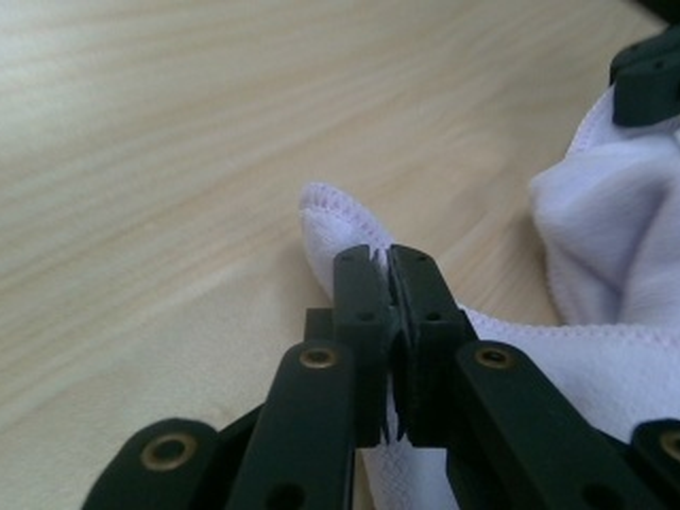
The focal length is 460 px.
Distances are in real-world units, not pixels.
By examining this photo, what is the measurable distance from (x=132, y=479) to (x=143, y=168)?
9.9 cm

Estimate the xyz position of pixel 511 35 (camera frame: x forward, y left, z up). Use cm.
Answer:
(25.7, -9.6, 12.3)

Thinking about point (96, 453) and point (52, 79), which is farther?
point (52, 79)

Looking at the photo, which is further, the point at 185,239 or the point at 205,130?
the point at 205,130

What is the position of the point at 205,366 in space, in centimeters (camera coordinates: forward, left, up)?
(10.6, 3.1, -2.6)

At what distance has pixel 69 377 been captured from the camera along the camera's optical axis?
0.314ft

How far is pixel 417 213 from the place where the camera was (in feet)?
0.510

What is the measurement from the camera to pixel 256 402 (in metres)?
0.105

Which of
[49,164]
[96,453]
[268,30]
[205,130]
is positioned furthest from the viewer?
[268,30]

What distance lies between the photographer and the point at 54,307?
10.2cm

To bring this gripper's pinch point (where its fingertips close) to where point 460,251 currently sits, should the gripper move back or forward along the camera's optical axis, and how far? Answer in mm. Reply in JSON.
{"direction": "forward", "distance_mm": 38}

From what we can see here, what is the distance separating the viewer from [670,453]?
0.052 metres

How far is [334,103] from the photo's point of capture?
6.85 inches

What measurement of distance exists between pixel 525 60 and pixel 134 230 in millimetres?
221

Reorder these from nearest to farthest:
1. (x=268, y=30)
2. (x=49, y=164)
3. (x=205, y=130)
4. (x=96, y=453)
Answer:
1. (x=96, y=453)
2. (x=49, y=164)
3. (x=205, y=130)
4. (x=268, y=30)

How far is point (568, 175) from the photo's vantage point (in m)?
0.158

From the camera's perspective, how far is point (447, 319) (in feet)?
0.250

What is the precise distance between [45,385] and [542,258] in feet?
0.499

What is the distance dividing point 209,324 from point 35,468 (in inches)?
1.71

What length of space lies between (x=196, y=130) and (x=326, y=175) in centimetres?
4.3

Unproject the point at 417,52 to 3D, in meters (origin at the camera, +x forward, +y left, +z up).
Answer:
(0.214, -0.036, 0.094)

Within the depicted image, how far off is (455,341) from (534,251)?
103 mm

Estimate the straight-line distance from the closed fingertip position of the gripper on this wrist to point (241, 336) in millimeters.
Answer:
35

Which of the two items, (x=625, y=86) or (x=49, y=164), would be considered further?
(x=625, y=86)

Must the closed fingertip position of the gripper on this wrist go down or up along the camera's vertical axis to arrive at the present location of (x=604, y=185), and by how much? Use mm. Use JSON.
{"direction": "up", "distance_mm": 29}

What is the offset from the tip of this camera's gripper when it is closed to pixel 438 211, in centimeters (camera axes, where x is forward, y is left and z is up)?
(4.6, -2.5, 2.3)

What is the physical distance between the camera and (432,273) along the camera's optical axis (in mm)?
93
